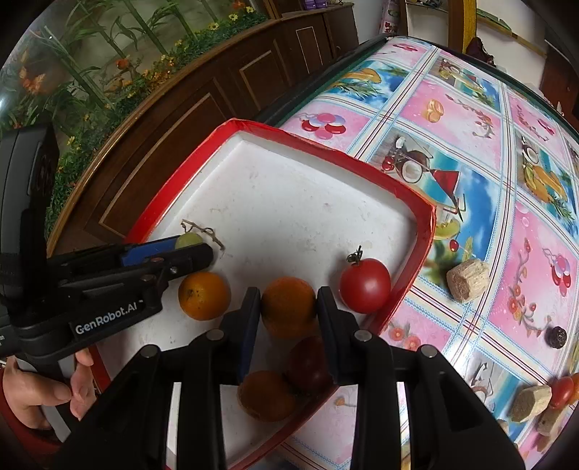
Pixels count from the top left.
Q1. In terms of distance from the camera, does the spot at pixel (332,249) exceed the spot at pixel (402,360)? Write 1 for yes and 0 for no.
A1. 1

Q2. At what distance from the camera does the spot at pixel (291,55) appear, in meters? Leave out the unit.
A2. 0.886

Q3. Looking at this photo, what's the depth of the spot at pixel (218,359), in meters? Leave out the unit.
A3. 0.067

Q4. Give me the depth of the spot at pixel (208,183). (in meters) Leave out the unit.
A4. 0.201

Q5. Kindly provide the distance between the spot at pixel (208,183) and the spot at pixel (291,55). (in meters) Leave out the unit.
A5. 1.152

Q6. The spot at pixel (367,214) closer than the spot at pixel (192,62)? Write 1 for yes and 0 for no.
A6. 1

